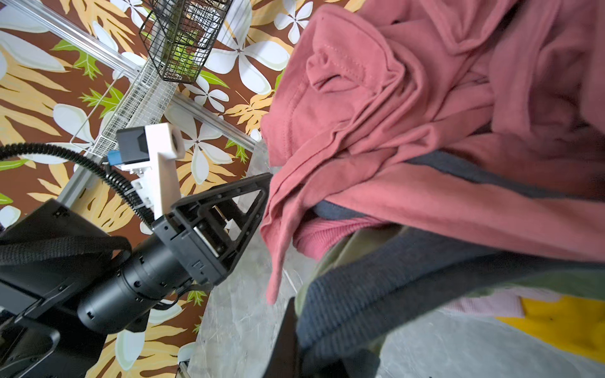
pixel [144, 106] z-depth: 54.7 centimeters
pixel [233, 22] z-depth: 50.6 centimeters
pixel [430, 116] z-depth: 10.9 centimeters
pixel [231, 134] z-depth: 86.1 centimeters
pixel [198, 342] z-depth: 58.8 centimeters
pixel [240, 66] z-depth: 61.1 centimeters
